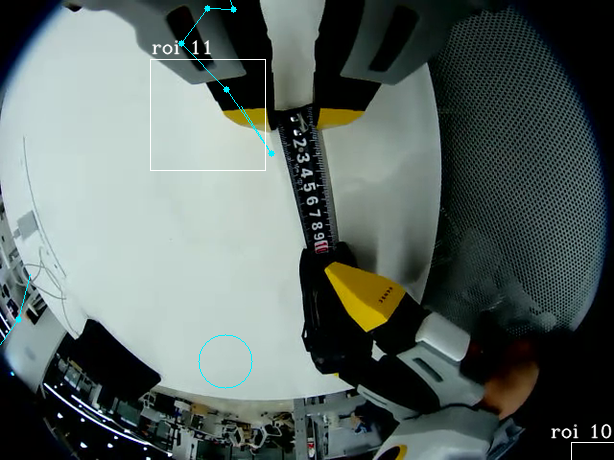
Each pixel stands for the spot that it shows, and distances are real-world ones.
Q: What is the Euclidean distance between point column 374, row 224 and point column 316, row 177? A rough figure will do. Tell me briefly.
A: About 7 cm.
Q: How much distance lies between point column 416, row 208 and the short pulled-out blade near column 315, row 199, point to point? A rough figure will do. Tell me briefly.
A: About 10 cm apart.
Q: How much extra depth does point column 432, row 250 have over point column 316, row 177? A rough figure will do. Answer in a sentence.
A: It's 5 cm deeper.
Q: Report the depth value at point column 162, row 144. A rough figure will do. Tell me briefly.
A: Approximately 12 cm.
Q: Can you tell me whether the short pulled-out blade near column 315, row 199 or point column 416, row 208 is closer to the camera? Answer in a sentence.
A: Pretty sure it's the short pulled-out blade near column 315, row 199.
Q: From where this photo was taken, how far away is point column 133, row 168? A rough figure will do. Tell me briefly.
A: Roughly 13 cm.
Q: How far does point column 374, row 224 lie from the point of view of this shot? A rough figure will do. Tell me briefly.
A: 16 cm or so.
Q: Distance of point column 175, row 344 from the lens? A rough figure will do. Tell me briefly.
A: About 24 cm from the camera.
